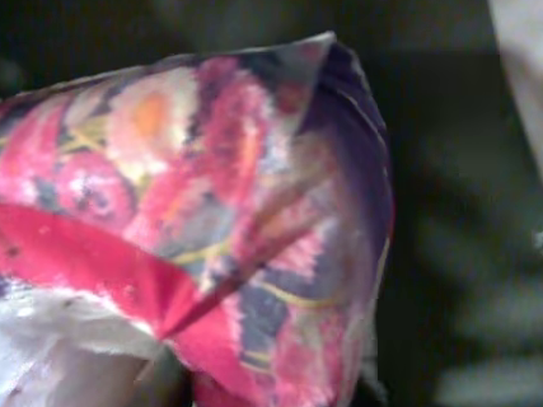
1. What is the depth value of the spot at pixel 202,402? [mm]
It's about 76 mm away.
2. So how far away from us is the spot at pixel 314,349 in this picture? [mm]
That's 73 mm.
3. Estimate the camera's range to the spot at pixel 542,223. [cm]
Close to 9.1 cm.
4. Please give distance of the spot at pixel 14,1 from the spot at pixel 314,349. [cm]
11.5 cm
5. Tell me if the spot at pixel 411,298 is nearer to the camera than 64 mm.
No
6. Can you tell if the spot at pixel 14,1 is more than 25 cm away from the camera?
No
